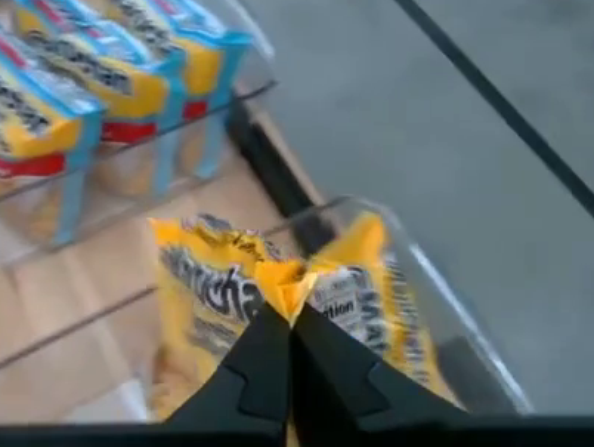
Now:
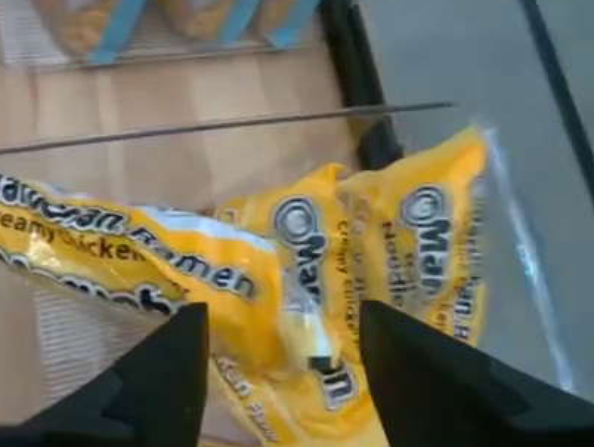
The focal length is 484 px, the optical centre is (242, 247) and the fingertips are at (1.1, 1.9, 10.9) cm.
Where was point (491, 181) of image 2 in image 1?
[396, 246]
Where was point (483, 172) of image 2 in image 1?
[387, 242]
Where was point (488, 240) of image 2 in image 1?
[413, 293]
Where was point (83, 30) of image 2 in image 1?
[42, 223]
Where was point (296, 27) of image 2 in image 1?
[213, 157]
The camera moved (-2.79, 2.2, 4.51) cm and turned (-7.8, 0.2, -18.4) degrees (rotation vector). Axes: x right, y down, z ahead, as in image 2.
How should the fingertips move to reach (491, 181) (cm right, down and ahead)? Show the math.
Match in image 1: (396, 246)
Lens distortion: small
With the camera's turn undone = (396, 246) rotated by (7.8, -0.2, 18.4) degrees = (398, 230)
Shift in x = 398 - 491 = -93 px
Pixels from centre = 398 - 242 = 156 px
Depth = (focal length * move right - pixels from centre * move ahead) / shift = (484 * (-2.79) - 156 * 4.51) / (-93) = (-1350.36 - 703.56) / (-93) = -2053.92 / (-93) = 22.1 cm
Right of the camera = (x - centre x) * depth / focal length = (491 - 242) * 22.1 / 484 = 11.4 cm
Down from the camera = (y - centre y) * depth / focal length = (181 - 247) * 22.1 / 484 = -3.0 cm
Offset = (right, down, depth) - fingertips = (11.4, -3.0, 22.1) - (1.1, 1.9, 10.9) = (10.3, -4.9, 11.2) cm
If I closed now, would that point be between the fingertips? no
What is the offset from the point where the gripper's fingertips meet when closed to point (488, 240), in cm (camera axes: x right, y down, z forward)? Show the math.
Match in image 1: (413, 293)
Lens distortion: small
With the camera's turn undone = (413, 293) rotated by (7.8, -0.2, 18.4) degrees = (397, 279)
Shift in x = 397 - 488 = -91 px
Pixels from centre = 397 - 242 = 155 px
Depth = (focal length * move right - pixels from centre * move ahead) / shift = (484 * (-2.79) - 155 * 4.51) / (-91) = (-1350.36 - 699.05) / (-91) = -2049.41 / (-91) = 22.5 cm
Right of the camera ~ 11.6 cm
Down from the camera ~ -0.3 cm
Offset = (right, down, depth) - fingertips = (11.6, -0.3, 22.5) - (1.1, 1.9, 10.9) = (10.5, -2.2, 11.6) cm
If I closed now, would that point be between the fingertips? no
